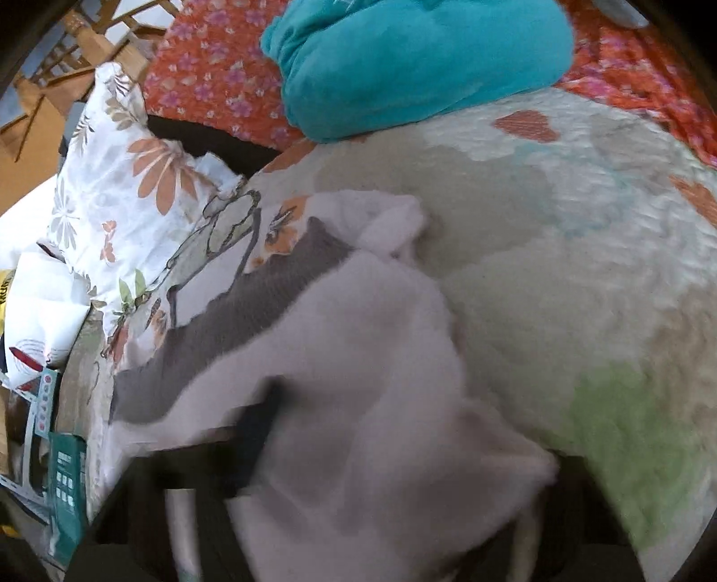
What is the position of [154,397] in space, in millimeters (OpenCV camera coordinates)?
(-169, 75, 181)

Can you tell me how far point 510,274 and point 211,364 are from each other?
179 mm

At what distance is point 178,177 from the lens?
31.5cm

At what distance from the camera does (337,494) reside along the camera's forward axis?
92 mm

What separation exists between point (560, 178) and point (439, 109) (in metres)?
0.135

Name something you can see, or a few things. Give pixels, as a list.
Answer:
- flowered pillow (121, 193)

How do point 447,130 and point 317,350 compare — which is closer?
point 317,350

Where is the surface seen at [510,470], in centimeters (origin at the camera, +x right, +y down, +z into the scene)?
(5.0, 5.2, 6.7)

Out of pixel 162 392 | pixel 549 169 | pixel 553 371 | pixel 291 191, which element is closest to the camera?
pixel 553 371

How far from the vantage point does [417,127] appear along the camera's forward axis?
0.217 meters

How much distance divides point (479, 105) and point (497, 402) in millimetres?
268

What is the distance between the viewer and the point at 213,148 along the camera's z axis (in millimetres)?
355

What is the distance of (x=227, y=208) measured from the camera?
34.0cm

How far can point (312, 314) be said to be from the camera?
5.21 inches

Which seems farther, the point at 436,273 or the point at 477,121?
the point at 477,121

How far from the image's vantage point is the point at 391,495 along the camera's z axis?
0.083 meters

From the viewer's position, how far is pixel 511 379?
0.337 feet

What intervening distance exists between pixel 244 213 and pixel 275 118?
20.4 cm
